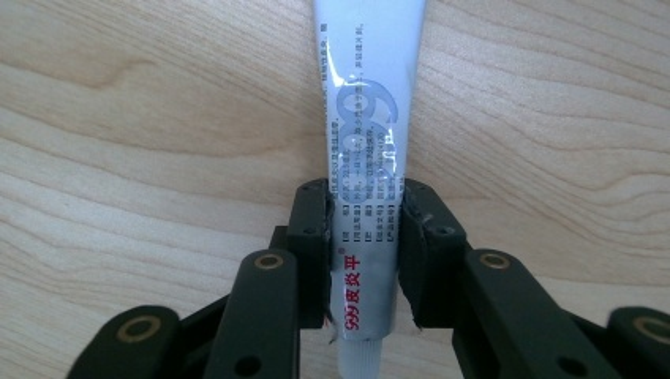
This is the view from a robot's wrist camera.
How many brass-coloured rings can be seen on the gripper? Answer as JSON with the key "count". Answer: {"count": 4}
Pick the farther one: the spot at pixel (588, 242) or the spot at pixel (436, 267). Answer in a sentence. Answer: Depth comparison of the spot at pixel (588, 242) and the spot at pixel (436, 267): the farther is the spot at pixel (588, 242).
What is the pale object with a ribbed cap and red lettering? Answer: A squeezable tube
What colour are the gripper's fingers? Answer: Black
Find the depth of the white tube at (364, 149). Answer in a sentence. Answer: Measured from the camera, the white tube at (364, 149) is 7.8 centimetres away.
